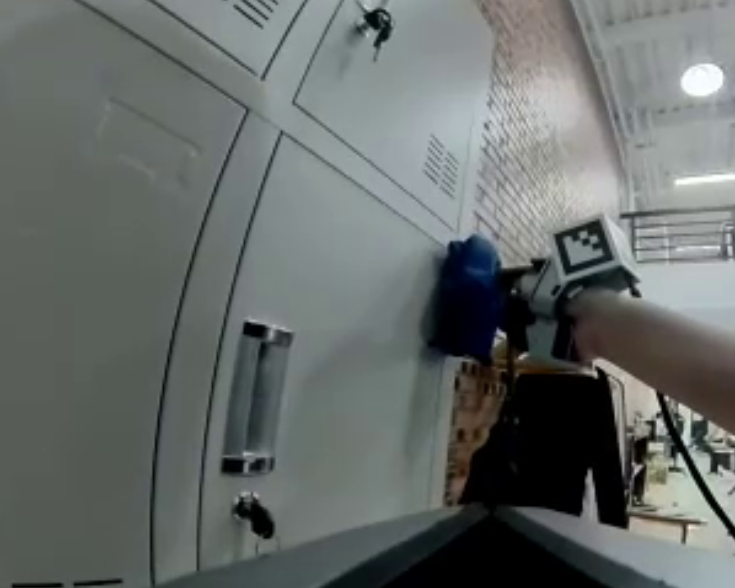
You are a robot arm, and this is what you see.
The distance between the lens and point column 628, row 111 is 3569 millimeters.
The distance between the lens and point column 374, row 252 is 364 millimeters.
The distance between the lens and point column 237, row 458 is 251 millimeters.
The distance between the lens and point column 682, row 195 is 3663 millimeters.
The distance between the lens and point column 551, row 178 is 2048 millimeters.
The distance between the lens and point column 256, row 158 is 282 millimeters.
